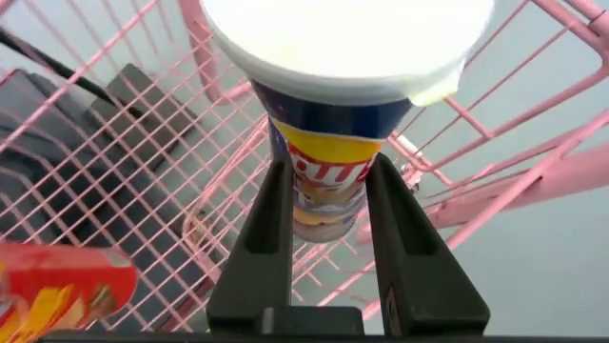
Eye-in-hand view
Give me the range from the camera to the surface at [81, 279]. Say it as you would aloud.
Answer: Twenty-three centimetres
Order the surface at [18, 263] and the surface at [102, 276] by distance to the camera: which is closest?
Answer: The surface at [18, 263]
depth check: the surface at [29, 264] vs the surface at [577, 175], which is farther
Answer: The surface at [29, 264]
